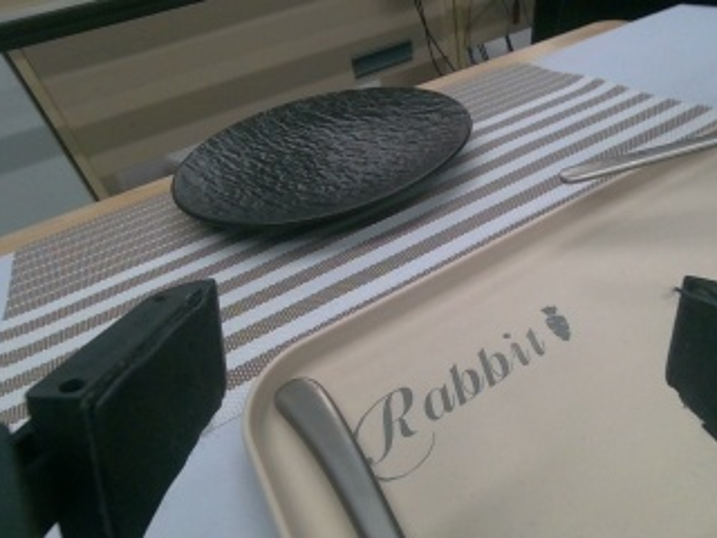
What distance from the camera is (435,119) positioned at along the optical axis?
345 mm

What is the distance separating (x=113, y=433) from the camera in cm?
6.3

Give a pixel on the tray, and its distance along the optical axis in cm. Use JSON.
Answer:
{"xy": [590, 427], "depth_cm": 15.5}

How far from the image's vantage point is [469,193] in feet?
0.948

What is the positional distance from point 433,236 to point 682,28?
0.410 meters

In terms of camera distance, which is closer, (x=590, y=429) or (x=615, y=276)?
(x=590, y=429)

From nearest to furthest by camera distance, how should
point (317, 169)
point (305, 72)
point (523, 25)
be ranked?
point (317, 169) → point (305, 72) → point (523, 25)

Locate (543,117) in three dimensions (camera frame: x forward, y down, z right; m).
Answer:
(0.353, -0.113, 0.139)

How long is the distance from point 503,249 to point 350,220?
0.329 ft

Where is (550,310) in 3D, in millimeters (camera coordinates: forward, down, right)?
(199, 17, 81)

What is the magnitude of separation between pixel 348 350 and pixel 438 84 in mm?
400

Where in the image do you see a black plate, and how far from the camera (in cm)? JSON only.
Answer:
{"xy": [321, 158], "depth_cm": 35.2}

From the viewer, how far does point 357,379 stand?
19.2 centimetres

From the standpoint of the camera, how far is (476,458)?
0.511 feet

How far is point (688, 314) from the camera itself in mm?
84

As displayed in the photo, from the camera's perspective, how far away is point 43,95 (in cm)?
119.0

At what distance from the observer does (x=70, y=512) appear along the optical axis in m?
0.062

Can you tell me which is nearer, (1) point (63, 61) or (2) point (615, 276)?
(2) point (615, 276)

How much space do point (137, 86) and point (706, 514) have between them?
4.657 feet
